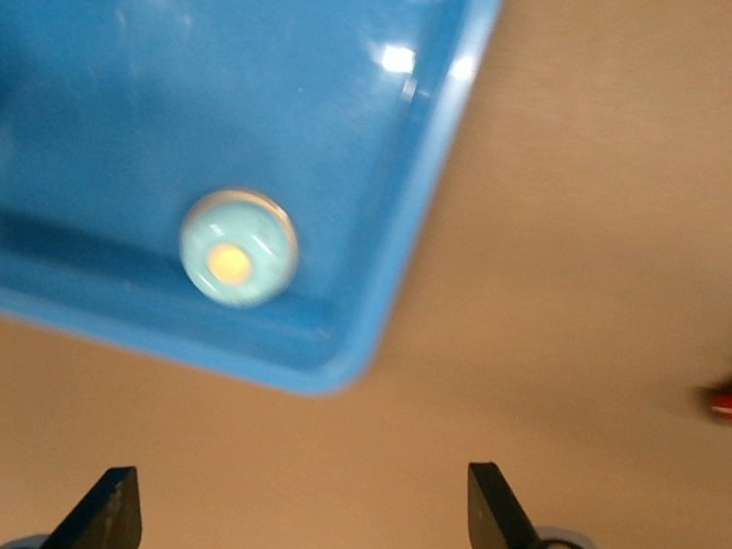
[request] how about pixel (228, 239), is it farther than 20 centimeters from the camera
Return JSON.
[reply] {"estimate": true}
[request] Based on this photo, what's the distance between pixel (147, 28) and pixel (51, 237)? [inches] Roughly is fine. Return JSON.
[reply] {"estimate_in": 5}
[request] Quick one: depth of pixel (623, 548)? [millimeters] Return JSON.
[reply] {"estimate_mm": 426}
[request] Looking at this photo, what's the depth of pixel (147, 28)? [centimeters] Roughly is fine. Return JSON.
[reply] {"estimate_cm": 29}
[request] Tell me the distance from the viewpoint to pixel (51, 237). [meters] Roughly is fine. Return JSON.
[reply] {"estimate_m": 0.32}
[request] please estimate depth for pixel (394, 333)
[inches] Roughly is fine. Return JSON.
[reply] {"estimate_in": 14}
